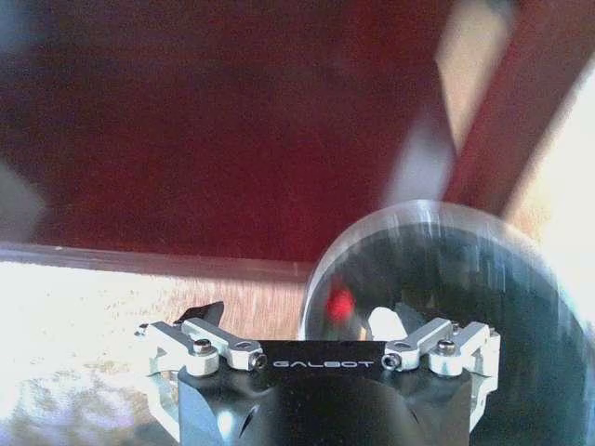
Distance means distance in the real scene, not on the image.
> dist pixel column 554, row 98 to pixel column 102, row 393?
622 millimetres
> Out of pixel column 484, row 164 and pixel column 118, row 419, which one is the farther away?
pixel column 118, row 419
> Tell me the distance between the camera and pixel column 273, row 252.
522 millimetres
> Find how much deeper pixel column 542, row 220 is than pixel column 554, row 98 in this image.
322 millimetres
> what is distance of pixel column 102, row 393 to the camera
498 millimetres
> distance pixel column 542, row 220 and pixel column 273, row 252
472 millimetres
